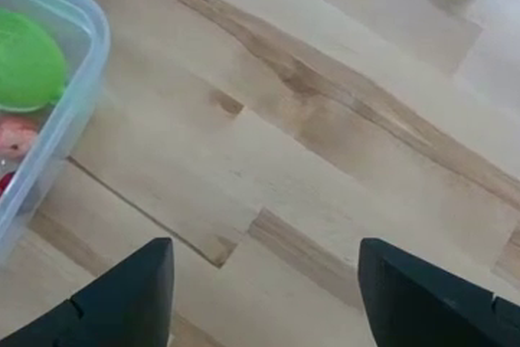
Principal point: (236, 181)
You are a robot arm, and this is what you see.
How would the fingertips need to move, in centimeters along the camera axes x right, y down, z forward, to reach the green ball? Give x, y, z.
(-12.6, -7.9, 12.5)

